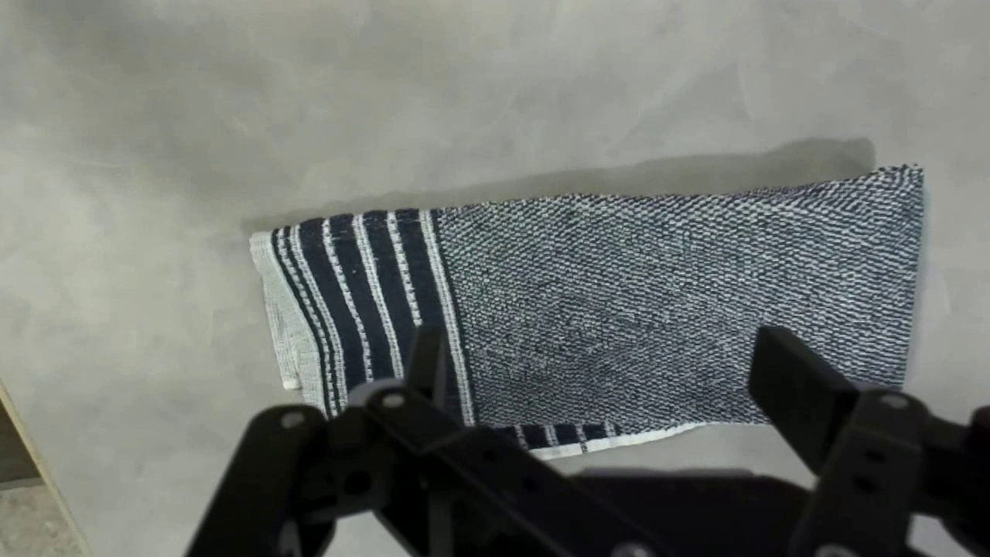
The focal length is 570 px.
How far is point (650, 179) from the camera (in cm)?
33.7
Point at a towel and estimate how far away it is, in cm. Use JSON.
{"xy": [599, 296], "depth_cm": 33.1}
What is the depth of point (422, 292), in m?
0.334
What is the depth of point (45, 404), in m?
0.397
